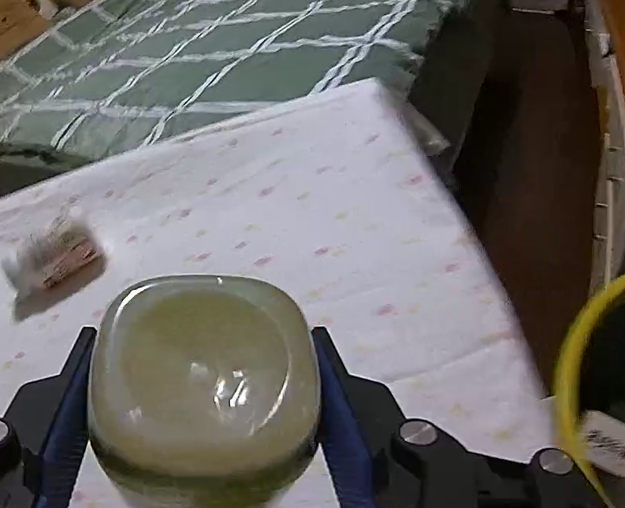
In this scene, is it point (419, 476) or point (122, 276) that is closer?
point (419, 476)

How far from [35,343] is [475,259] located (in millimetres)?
320

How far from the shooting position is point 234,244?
14.09 inches

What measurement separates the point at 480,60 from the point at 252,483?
1.625m

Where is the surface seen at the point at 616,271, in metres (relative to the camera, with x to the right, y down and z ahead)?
(0.473, 0.034, 0.636)

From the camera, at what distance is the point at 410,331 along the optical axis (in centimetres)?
27.3

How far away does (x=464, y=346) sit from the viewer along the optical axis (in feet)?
0.846

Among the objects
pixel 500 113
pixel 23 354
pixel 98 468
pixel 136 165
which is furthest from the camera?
pixel 500 113

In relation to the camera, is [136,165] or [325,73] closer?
[136,165]

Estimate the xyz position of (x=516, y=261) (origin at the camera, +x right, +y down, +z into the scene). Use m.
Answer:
(0.586, 0.028, 1.295)

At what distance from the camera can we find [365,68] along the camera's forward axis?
2.905 ft

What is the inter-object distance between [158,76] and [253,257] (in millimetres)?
1061

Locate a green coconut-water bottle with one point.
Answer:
(203, 397)

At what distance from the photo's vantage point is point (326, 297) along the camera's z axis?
304 mm

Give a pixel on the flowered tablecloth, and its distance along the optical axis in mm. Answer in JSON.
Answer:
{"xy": [284, 218], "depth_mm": 364}

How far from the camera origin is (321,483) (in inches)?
8.59

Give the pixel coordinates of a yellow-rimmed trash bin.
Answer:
(567,359)

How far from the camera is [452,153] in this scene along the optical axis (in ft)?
3.949

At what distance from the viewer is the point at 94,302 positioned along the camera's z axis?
34.2cm

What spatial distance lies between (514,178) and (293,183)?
1.362 meters
